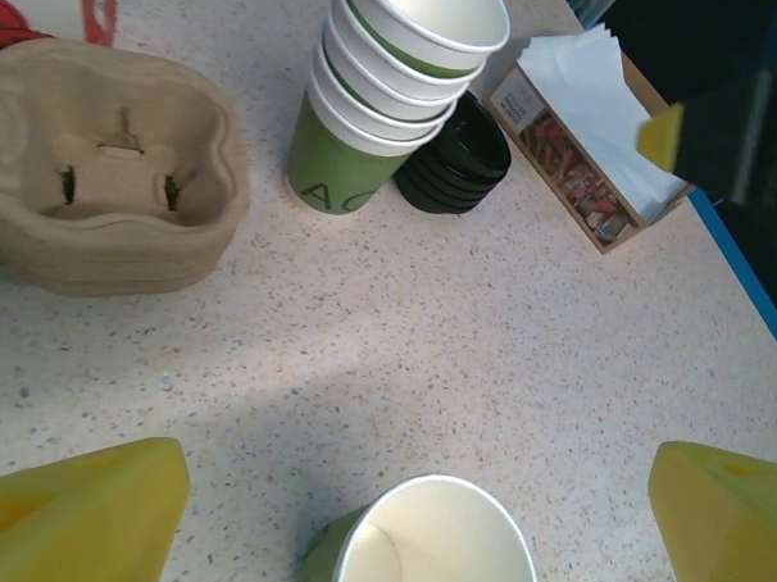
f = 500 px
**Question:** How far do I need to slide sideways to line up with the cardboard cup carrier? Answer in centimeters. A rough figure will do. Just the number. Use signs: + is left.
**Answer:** 15

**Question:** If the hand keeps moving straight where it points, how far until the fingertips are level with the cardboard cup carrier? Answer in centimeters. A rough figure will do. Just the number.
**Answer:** 17

